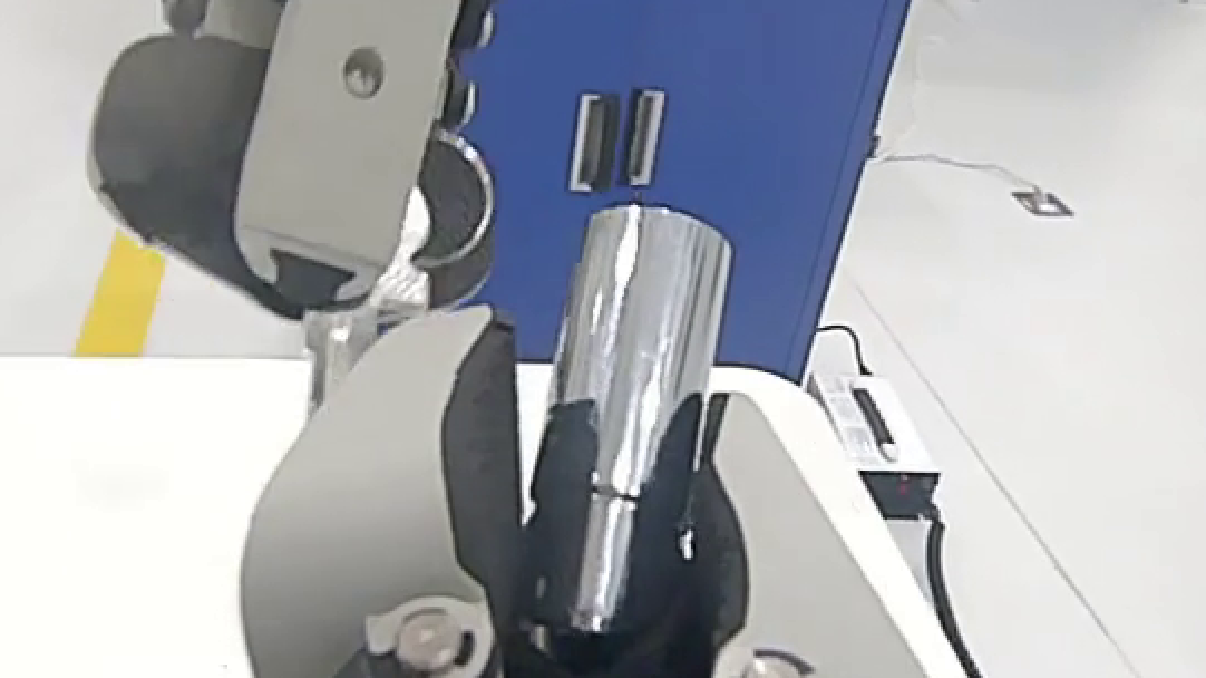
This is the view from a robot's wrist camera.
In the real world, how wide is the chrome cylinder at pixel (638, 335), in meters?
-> 0.018 m.
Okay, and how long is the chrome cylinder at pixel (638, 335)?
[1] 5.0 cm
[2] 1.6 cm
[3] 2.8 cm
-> 1
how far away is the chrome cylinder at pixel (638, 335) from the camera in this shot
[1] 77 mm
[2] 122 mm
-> 2
